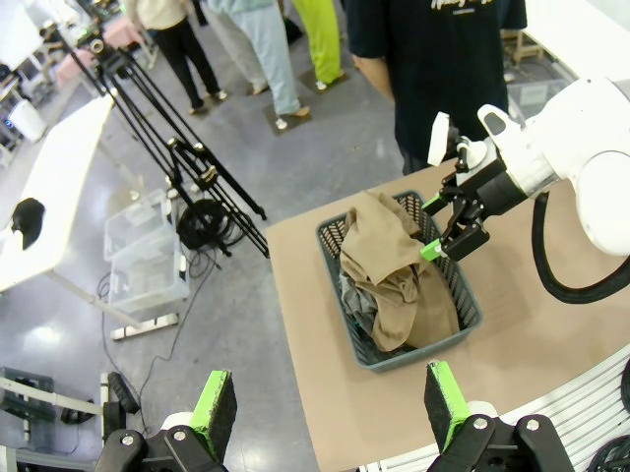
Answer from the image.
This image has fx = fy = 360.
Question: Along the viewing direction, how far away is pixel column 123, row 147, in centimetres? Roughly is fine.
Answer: 272

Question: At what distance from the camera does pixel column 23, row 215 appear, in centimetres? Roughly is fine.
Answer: 119

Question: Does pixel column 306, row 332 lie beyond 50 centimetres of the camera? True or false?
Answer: True

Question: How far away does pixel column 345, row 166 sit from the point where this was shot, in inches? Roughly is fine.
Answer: 75

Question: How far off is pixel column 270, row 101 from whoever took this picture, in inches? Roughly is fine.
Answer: 92

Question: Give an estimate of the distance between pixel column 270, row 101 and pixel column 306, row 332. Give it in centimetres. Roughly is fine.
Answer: 200

